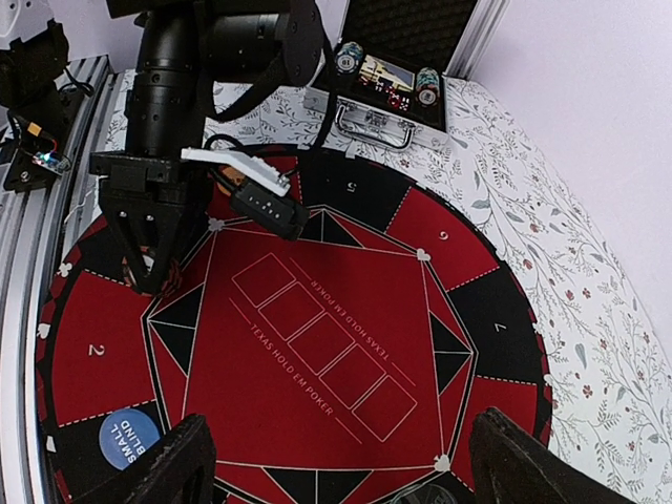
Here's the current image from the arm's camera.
| which farther point (173, 315) vs point (459, 208) | point (459, 208) |
| which farther point (542, 67) vs point (481, 442) | point (542, 67) |
| which farther point (337, 454) vs point (575, 328) | point (575, 328) |
| lens-to-point (47, 324) distance (centimetres) | 22.7 |
